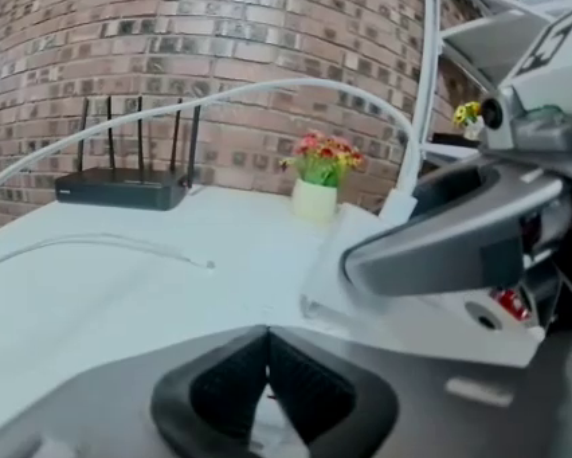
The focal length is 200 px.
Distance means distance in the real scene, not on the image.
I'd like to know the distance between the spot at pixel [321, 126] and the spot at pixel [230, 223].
roughly 411 mm
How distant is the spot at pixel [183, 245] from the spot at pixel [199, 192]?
roughly 265 mm
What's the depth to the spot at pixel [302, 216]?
roughly 435 mm
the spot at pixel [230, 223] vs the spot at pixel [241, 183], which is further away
the spot at pixel [241, 183]
